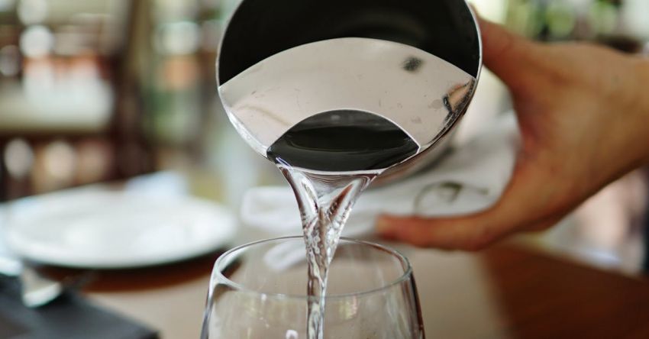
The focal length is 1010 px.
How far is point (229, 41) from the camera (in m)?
0.422
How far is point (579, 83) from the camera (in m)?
0.515
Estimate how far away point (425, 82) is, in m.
0.404
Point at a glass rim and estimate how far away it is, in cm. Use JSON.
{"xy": [305, 296], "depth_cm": 36.1}
